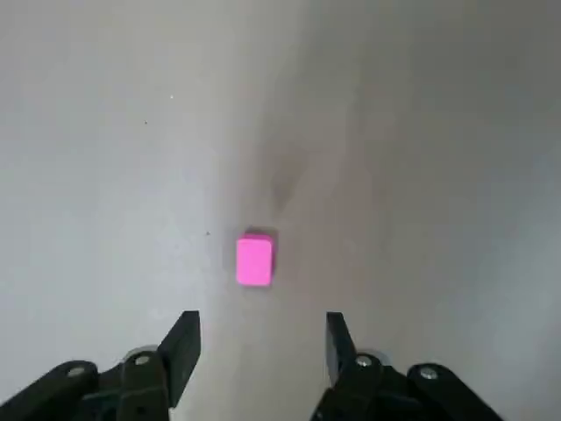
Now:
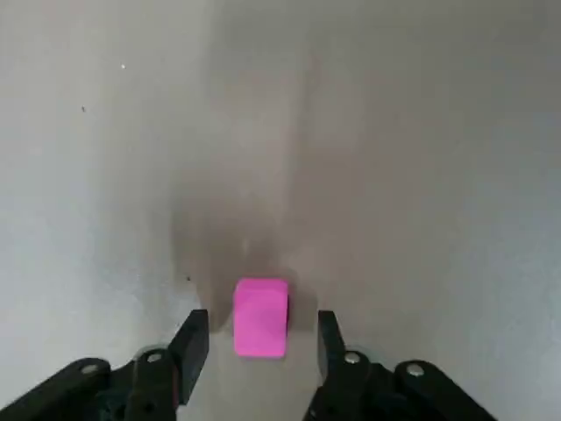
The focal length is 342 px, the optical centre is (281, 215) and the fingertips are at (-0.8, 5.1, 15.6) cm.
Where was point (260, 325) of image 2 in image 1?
[254, 262]
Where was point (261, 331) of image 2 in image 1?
[254, 268]
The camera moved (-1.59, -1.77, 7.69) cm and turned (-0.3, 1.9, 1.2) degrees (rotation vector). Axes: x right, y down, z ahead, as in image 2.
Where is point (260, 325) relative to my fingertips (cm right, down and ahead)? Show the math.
Match in image 1: (254, 262)
Lens distortion: small
Without the rotation = (254, 262) rotated by (0.3, -1.9, -1.2) degrees = (244, 261)
Parallax in y = 261 - 325 = -64 px
Pixels from centre = 261 - 215 = 46 px
Depth = (focal length * move down - pixels from centre * move ahead) / parallax = (342 * (-1.77) - 46 * 7.69) / (-64) = (-605.34 - 353.74) / (-64) = -959.08 / (-64) = 15.0 cm
Right of the camera = (x - centre x) * depth / focal length = (260 - 281) * 15.0 / 342 = -0.9 cm
Down from the camera = (y - centre y) * depth / focal length = (325 - 215) * 15.0 / 342 = 4.8 cm
From the fingertips = (right, down, depth) - fingertips = (-0.9, 4.8, 15.0) - (-0.8, 5.1, 15.6) = (-0.1, -0.3, -0.6) cm
If I closed now, would that point be between the fingertips? yes
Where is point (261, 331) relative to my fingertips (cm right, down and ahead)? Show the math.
Match in image 1: (254, 268)
Lens distortion: small
Without the rotation = (254, 268) rotated by (0.3, -1.9, -1.2) degrees = (244, 267)
Parallax in y = 267 - 331 = -64 px
Pixels from centre = 267 - 215 = 52 px
Depth = (focal length * move down - pixels from centre * move ahead) / parallax = (342 * (-1.77) - 52 * 7.69) / (-64) = (-605.34 - 399.88) / (-64) = -1005.22 / (-64) = 15.7 cm
Right of the camera = (x - centre x) * depth / focal length = (261 - 281) * 15.7 / 342 = -0.9 cm
Down from the camera = (y - centre y) * depth / focal length = (331 - 215) * 15.7 / 342 = 5.3 cm
From the fingertips = (right, down, depth) - fingertips = (-0.9, 5.3, 15.7) - (-0.8, 5.1, 15.6) = (-0.1, 0.2, 0.1) cm
If I closed now, would that point be between the fingertips? yes
